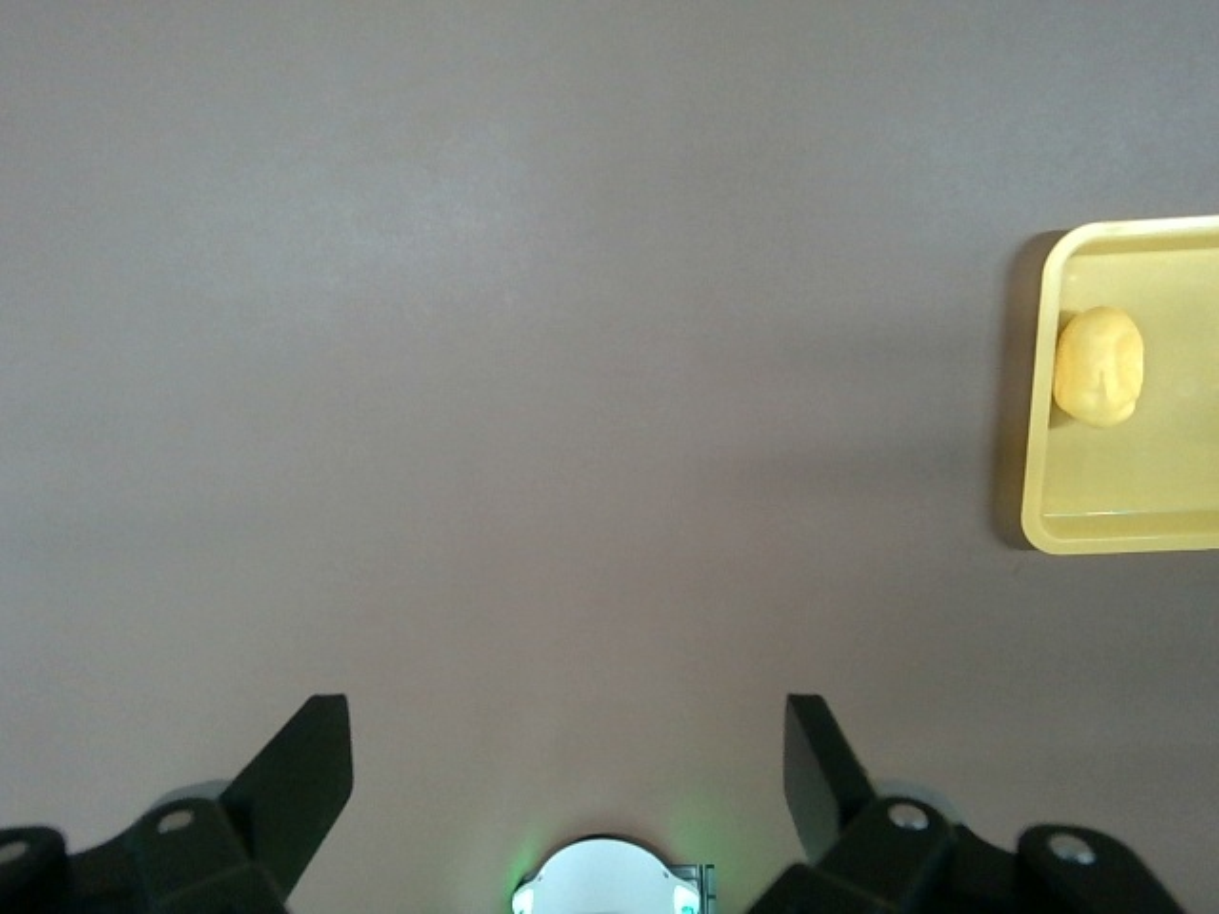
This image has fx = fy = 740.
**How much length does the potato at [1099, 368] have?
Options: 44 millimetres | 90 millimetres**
90 millimetres

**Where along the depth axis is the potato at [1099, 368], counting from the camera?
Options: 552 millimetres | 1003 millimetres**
552 millimetres

